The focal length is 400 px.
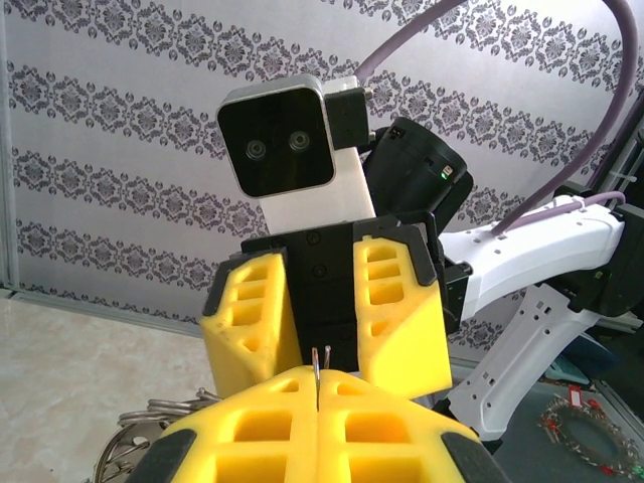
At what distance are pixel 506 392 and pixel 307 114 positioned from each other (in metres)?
0.435

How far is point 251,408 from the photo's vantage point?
7.2 cm

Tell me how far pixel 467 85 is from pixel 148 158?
0.538m

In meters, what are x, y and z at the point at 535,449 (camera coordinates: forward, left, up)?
(0.675, -0.380, -0.352)

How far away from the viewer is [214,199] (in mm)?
701

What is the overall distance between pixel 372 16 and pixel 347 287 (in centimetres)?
54.5

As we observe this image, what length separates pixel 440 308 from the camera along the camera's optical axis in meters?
0.118

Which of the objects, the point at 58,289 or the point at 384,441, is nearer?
the point at 384,441

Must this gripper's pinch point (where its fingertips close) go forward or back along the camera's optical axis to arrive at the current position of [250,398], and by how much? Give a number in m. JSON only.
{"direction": "back", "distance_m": 0.018}

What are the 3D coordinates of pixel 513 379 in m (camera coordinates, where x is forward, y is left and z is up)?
(0.450, -0.227, -0.155)

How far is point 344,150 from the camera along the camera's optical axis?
168 millimetres

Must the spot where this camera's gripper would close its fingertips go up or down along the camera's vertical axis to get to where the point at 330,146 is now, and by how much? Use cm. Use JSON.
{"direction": "up", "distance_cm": 7.5}

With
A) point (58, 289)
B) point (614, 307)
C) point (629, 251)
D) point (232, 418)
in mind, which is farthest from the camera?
point (58, 289)

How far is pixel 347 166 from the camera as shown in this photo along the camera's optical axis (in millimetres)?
171

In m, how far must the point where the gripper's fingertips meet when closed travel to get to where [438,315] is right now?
0.045

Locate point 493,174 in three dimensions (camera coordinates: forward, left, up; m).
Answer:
(0.692, -0.313, 0.123)

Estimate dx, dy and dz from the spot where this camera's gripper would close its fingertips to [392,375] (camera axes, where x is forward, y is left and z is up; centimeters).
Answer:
(1.1, -2.0, 0.0)

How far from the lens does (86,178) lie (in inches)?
26.75

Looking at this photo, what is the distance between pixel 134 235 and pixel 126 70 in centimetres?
28.3

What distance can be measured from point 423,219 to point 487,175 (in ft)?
1.885

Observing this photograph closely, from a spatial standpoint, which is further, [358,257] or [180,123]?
[180,123]

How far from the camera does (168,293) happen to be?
0.779 m

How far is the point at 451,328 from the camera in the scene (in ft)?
0.957

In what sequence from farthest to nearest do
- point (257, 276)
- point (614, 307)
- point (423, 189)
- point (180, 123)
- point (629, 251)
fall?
1. point (180, 123)
2. point (614, 307)
3. point (629, 251)
4. point (423, 189)
5. point (257, 276)

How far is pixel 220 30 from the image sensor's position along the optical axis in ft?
1.925

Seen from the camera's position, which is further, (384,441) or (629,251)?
(629,251)

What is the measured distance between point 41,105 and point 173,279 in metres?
0.361
